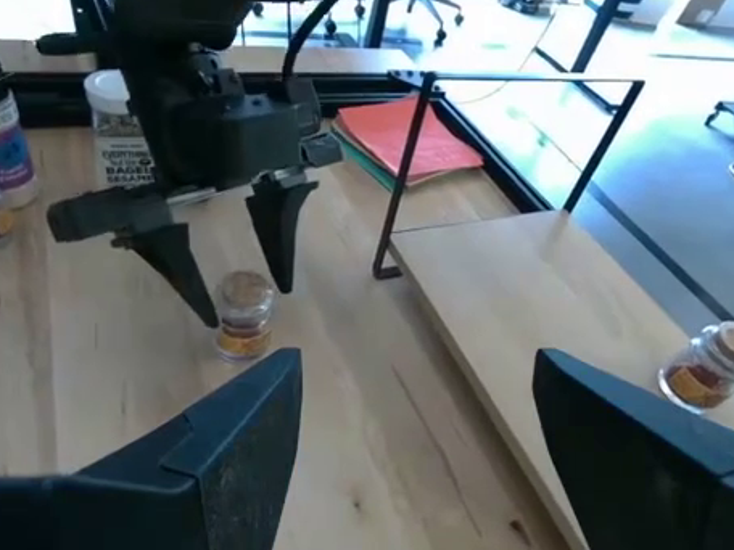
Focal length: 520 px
| Euclidean the surface at (259,65)–the surface at (424,242) | 39.9cm |
| the surface at (610,192) depth | 228.4cm |
| the surface at (259,65) camera depth | 67.8cm |
| the surface at (622,155) depth estimate | 256.1cm |
